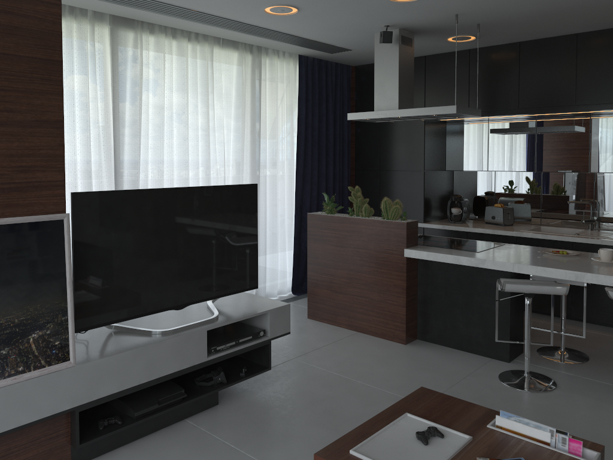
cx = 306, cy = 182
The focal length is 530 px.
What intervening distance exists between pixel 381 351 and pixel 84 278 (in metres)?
2.29

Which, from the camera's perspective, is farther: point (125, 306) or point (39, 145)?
point (125, 306)

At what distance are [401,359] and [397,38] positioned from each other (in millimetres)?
2576

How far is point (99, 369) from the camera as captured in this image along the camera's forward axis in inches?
98.8

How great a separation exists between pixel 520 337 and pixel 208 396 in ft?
7.59

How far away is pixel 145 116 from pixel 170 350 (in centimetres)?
220

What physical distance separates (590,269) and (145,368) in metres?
2.70

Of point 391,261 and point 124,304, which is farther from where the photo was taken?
point 391,261

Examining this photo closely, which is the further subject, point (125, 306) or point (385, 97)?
point (385, 97)

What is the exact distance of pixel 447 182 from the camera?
19.9ft

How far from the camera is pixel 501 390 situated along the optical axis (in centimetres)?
333

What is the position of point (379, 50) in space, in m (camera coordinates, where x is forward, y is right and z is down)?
(4.59, 0.64, -1.15)

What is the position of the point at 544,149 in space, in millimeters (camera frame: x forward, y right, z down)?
(5299, 2384, -334)

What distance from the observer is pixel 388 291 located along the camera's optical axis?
13.9 ft

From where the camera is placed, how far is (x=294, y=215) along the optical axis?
5.65 metres

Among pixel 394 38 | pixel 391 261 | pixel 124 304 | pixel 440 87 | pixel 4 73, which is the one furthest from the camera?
pixel 440 87

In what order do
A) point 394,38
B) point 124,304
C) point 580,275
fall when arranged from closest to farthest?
point 124,304, point 580,275, point 394,38

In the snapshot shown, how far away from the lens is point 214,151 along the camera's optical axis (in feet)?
16.0

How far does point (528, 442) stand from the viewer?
2.07 m

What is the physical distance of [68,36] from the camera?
12.8ft

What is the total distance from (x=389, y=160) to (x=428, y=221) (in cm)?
80

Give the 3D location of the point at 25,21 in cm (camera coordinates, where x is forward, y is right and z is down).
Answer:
(227, -121, -69)

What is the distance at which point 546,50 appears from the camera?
480 centimetres
